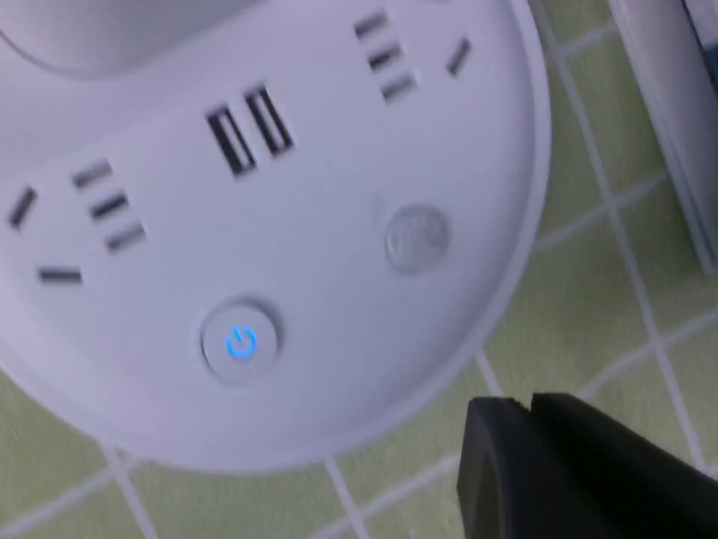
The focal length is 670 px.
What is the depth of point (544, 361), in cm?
17.9
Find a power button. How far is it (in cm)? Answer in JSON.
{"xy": [238, 335], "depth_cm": 13.6}
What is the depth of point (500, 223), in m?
0.145
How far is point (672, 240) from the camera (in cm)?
18.2
